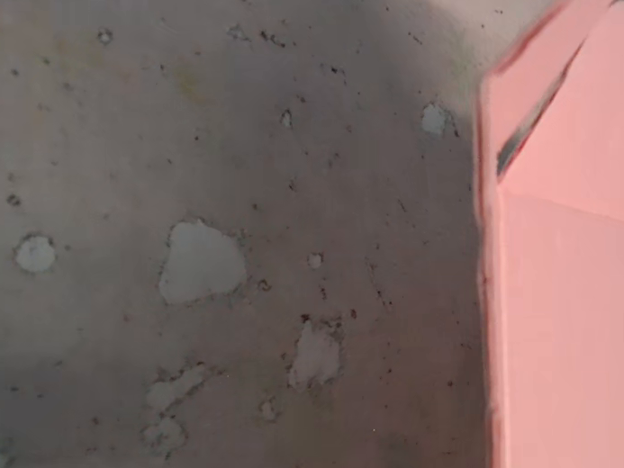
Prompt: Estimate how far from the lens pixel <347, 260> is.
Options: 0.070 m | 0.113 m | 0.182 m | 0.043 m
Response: 0.182 m

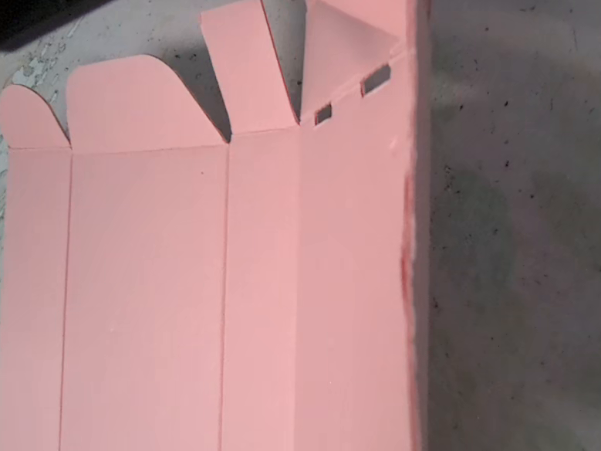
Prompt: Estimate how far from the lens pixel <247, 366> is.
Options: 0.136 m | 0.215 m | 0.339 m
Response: 0.215 m

